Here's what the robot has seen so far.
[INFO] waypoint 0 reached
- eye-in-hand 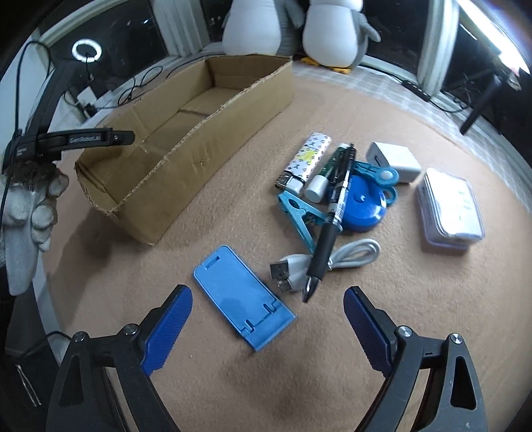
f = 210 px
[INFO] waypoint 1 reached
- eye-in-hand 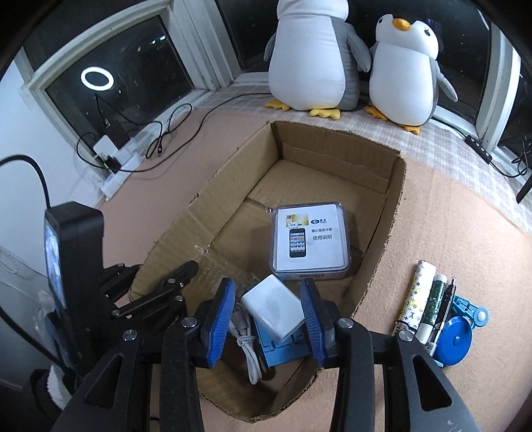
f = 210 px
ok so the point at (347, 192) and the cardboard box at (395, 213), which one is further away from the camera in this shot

the point at (347, 192)

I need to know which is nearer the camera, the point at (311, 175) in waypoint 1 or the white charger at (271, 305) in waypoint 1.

the white charger at (271, 305) in waypoint 1

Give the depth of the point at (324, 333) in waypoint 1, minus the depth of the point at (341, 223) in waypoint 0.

-0.080 metres

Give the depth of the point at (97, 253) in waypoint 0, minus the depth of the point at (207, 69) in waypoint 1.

-0.268 metres

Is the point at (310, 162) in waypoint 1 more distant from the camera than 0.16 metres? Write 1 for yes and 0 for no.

1

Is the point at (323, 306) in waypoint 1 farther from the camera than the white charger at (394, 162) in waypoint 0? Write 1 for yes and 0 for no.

0

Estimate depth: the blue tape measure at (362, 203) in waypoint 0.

0.150 metres

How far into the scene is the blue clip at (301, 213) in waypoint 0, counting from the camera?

0.154 metres

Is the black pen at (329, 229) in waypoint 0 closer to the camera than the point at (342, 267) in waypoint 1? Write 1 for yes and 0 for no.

1

